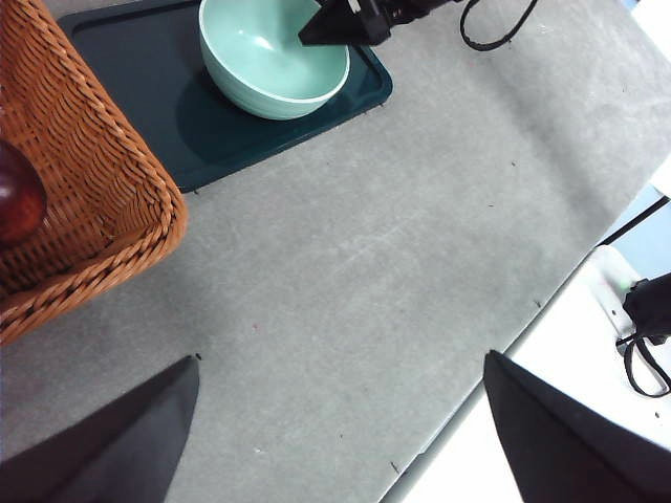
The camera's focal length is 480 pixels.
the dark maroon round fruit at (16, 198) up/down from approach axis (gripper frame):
up 1.0 centimetres
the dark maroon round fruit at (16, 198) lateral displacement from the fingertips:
left 17.0 centimetres
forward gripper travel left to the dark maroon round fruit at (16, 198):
13.7 centimetres
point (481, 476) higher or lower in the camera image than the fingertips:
lower
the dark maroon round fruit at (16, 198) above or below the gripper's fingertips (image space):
above
